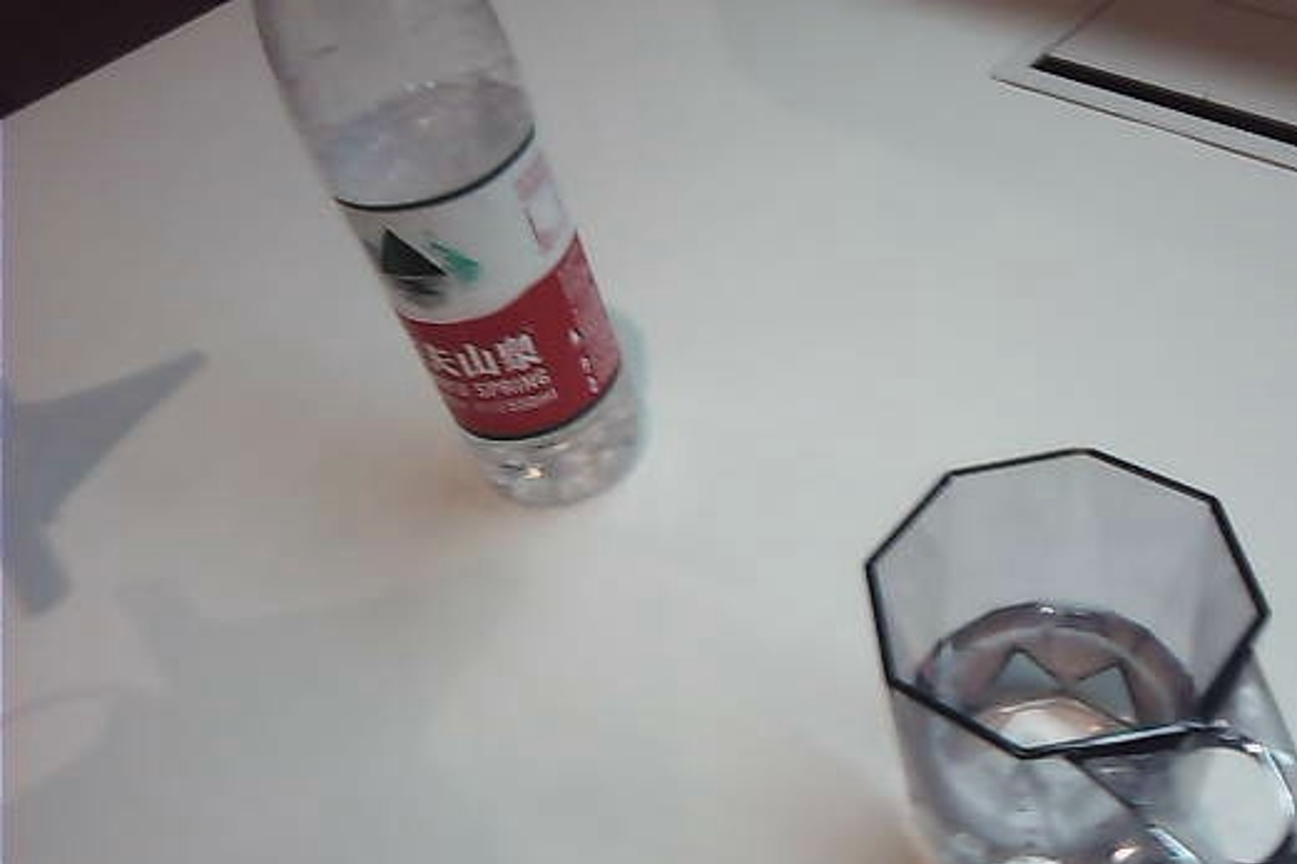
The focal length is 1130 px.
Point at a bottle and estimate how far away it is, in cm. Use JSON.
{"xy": [402, 88], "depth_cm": 28.0}
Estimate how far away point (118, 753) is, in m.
0.369
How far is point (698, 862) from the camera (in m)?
0.317
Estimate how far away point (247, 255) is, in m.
0.541
